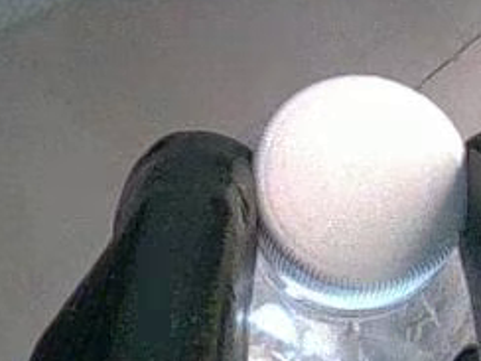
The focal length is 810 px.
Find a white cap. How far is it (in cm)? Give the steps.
Position in the image: (359, 158)
Edges: (360, 77), (360, 308)
Size in the image = 308 - 77 = 231 px
Real size ≈ 2.8 cm
Depth = focal length * real size / size in the image = 810 * 2.8 / 231 = 9.8 cm
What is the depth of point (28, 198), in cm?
70.8
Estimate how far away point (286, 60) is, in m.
0.690
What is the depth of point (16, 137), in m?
0.714
